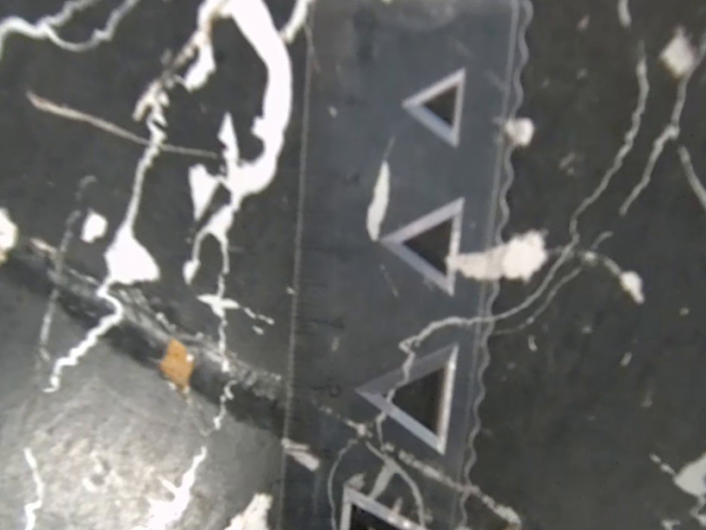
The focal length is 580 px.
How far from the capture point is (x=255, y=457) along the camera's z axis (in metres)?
0.094

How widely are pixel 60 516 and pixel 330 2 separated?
0.089 metres

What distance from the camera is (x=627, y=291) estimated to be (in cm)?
9.3

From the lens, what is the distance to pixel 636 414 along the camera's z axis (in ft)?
0.308

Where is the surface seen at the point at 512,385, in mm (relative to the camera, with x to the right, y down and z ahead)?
(26, 19, 94)

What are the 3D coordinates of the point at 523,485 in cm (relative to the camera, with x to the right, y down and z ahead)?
(2.9, 3.5, 9.4)

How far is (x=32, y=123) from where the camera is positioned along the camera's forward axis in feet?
0.299

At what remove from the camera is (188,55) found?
0.299 feet

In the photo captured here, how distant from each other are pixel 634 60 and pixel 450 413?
5.6 centimetres

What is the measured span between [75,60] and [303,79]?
34 mm

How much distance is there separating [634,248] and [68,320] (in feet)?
0.298

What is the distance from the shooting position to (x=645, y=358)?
0.307ft

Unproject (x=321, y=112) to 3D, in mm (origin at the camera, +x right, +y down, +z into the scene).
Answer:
(-5, -20, 92)

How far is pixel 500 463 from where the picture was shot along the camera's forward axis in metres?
0.094

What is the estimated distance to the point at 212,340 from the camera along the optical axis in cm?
9.3

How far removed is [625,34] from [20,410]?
0.359 ft

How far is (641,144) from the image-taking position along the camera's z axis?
0.092 metres

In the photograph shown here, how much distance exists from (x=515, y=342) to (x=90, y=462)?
7.3cm
